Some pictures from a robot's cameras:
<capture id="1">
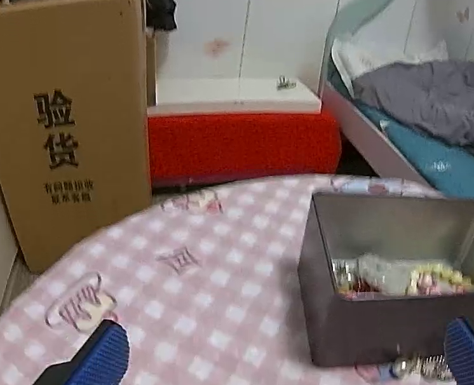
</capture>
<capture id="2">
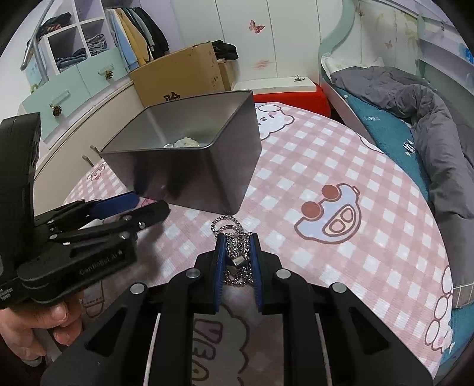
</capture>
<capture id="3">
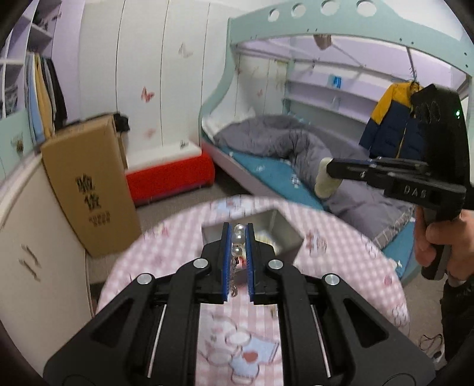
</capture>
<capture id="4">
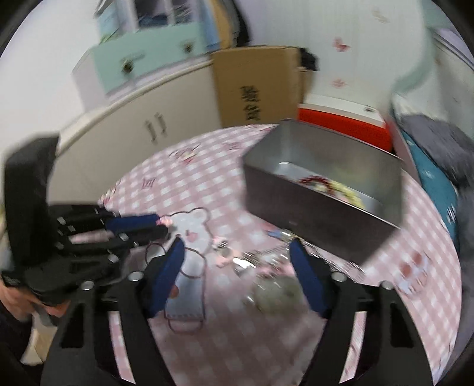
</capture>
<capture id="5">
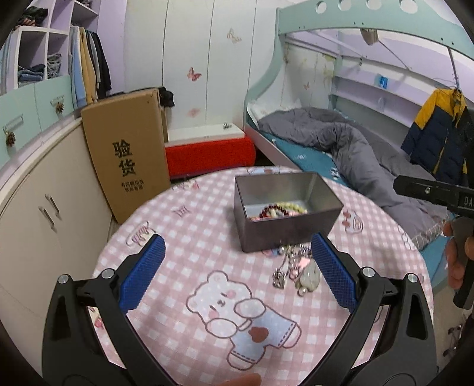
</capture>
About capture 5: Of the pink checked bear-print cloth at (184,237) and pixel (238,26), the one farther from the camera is pixel (238,26).
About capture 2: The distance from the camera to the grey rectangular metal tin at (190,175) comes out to 121 mm.
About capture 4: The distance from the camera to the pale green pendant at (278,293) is 128 mm.
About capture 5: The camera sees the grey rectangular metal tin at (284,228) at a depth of 223 mm.
